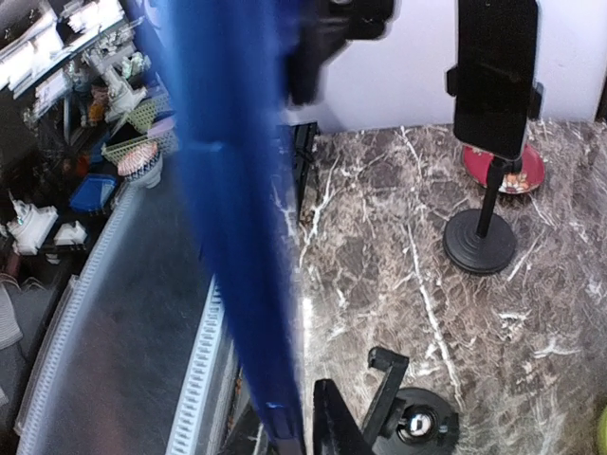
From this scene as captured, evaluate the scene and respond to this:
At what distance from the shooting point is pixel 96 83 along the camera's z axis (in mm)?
2495

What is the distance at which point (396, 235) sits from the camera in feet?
1.563

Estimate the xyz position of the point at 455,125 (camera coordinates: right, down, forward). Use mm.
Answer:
(152, -96, 270)

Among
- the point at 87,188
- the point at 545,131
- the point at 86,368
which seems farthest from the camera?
the point at 87,188

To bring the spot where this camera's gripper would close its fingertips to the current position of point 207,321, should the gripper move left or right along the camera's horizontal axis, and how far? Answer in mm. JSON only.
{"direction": "left", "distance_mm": 133}

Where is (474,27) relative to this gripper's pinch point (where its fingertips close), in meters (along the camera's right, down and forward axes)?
(0.139, -0.208, 0.098)

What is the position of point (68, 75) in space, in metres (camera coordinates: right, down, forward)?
(-2.298, -1.557, 2.508)

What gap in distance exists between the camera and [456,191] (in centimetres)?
49.4

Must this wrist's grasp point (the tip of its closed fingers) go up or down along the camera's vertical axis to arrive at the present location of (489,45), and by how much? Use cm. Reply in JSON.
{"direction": "up", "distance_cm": 19.4}

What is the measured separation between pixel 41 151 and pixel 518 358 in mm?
3689

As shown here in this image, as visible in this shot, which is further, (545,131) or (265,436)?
(545,131)

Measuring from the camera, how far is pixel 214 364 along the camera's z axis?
42.4 centimetres

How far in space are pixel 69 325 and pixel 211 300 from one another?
1.159 ft

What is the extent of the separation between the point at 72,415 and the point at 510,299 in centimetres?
71.9

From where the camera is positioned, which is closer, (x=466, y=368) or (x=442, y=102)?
(x=466, y=368)

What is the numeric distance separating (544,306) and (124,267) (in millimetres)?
729

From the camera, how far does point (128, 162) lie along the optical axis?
0.711 m

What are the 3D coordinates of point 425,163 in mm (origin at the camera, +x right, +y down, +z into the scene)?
(238, -118, 552)

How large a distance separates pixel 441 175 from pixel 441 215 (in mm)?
90

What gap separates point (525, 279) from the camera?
14.46 inches

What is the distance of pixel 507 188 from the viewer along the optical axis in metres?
0.454

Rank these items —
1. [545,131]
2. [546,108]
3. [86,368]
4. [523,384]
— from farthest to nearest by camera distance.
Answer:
1. [546,108]
2. [545,131]
3. [86,368]
4. [523,384]

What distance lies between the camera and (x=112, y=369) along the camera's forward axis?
0.457 meters

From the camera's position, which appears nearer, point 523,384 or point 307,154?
point 523,384

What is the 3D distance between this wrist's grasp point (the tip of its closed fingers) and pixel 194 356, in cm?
39.8

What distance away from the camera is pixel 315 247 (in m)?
0.505

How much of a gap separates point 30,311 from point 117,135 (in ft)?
1.853
